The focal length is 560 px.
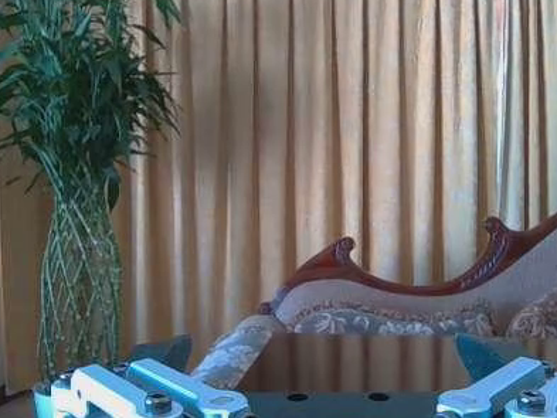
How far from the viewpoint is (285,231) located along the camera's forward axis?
2763 mm

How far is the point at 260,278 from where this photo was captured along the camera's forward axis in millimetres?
2795

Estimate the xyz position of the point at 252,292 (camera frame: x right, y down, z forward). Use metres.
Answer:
(-0.126, 0.419, 2.802)

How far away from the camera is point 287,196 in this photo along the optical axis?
2758mm

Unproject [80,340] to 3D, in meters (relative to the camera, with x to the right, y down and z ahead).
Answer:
(-0.770, 0.513, 2.184)

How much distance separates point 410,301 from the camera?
2.04 meters

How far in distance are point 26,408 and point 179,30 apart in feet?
6.66

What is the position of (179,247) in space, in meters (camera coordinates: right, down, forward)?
(-0.490, 0.190, 2.790)

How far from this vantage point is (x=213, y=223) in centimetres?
280.6

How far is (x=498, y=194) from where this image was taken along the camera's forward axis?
2.59 metres

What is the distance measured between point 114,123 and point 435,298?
1364 mm

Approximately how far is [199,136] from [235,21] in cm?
59.2

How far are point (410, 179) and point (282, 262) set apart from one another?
743 mm

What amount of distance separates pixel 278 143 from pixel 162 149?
1.925ft

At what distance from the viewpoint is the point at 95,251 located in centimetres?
216.2

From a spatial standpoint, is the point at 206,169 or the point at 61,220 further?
the point at 206,169

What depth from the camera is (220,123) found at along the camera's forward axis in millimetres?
2782

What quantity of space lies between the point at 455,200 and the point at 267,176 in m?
0.91

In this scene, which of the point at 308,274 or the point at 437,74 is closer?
the point at 308,274

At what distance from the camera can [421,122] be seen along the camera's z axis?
2623mm

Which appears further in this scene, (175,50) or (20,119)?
(175,50)
